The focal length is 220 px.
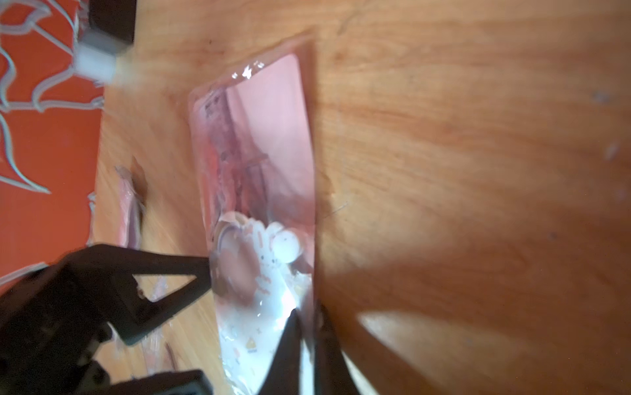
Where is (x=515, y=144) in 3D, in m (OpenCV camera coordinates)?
(0.055, -0.012, 0.059)

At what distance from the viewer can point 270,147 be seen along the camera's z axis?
4.34 inches

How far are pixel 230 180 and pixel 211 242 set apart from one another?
0.143ft

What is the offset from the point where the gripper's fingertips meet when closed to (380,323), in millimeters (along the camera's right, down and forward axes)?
(26, -6, -14)

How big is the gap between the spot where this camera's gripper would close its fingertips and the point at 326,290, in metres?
0.01

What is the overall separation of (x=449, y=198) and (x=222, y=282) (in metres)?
0.13

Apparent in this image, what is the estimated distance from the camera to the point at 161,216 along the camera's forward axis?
22.8 centimetres

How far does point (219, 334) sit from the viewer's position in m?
0.14

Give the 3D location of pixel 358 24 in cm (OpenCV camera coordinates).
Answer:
(2.0, -6.2, 8.8)

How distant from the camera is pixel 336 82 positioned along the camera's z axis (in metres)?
0.09

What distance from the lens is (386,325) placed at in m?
0.08

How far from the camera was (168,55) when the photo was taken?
0.23m

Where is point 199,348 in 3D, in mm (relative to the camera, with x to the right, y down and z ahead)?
(-83, 111, 168)

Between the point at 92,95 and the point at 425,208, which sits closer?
the point at 425,208

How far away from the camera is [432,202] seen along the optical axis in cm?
7.1

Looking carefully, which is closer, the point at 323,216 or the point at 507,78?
the point at 507,78

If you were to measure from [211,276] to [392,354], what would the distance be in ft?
0.38

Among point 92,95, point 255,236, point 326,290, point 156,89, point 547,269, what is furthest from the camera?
point 92,95

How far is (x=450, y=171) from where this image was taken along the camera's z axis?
68 millimetres

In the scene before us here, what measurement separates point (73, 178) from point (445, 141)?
703mm

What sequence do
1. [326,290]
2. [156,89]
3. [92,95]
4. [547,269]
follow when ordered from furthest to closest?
[92,95] > [156,89] > [326,290] > [547,269]

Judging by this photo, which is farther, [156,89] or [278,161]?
[156,89]

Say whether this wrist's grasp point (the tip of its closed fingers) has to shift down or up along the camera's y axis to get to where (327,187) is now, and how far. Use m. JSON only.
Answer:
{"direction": "up", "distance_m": 0.053}

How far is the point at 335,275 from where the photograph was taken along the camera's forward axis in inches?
3.67

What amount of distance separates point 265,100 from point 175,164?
0.14 meters

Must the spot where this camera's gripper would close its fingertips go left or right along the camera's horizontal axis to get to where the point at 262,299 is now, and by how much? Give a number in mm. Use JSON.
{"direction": "left", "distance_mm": 25}

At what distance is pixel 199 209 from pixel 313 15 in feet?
0.47
